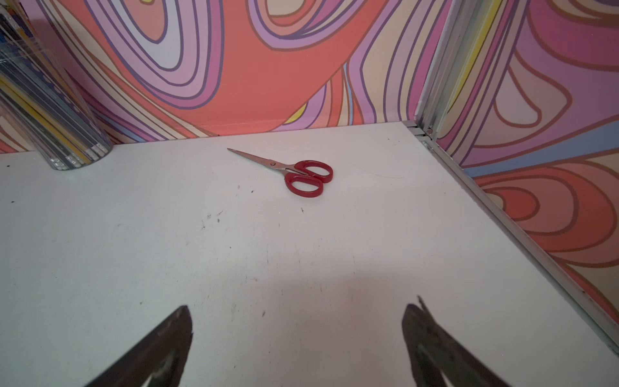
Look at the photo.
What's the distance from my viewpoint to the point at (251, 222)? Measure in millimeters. 246
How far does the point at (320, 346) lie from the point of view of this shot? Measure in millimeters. 161
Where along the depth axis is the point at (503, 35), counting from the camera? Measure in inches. 10.8
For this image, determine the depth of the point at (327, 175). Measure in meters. 0.286
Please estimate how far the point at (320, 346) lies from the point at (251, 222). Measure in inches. 5.3
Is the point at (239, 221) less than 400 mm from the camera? yes
